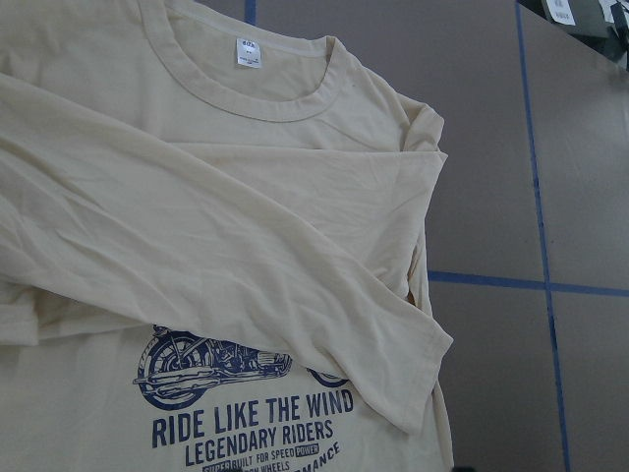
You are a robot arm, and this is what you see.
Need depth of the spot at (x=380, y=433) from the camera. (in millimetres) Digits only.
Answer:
379
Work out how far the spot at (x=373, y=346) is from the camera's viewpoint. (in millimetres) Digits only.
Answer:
379
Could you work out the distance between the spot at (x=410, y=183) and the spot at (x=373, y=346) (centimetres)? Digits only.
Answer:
15.6
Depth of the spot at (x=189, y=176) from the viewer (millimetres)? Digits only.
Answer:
328
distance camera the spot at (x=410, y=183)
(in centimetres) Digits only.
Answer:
43.0
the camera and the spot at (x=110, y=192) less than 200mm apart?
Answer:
no
